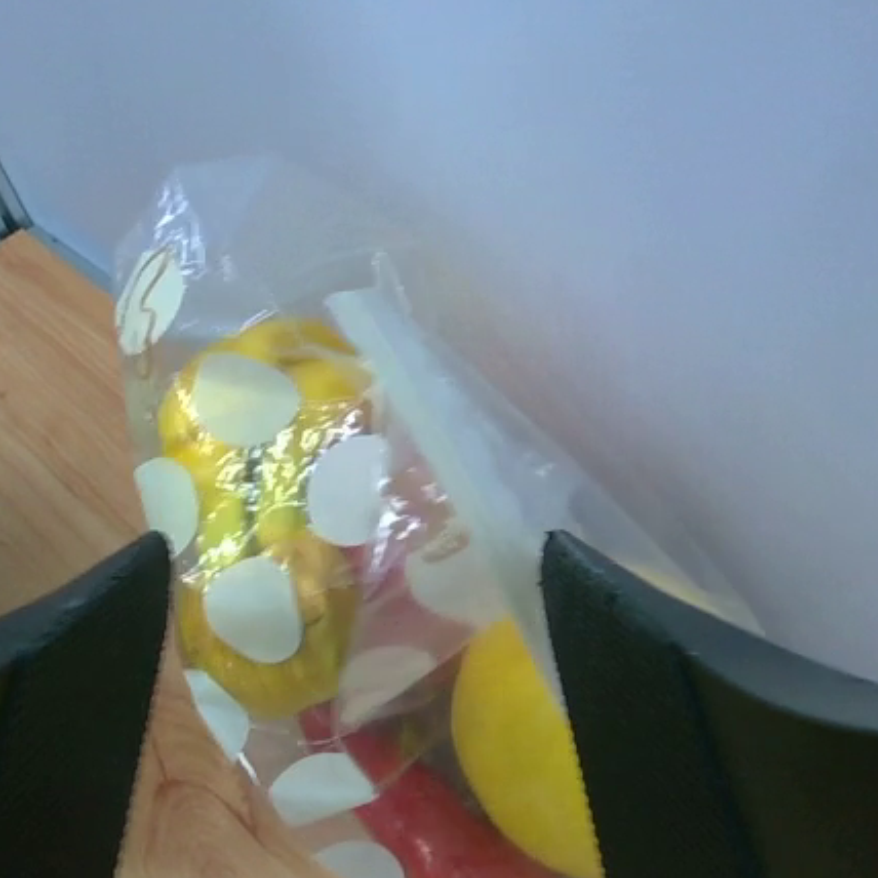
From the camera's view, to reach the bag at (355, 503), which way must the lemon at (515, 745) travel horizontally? Left.
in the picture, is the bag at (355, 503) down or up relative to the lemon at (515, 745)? Up.
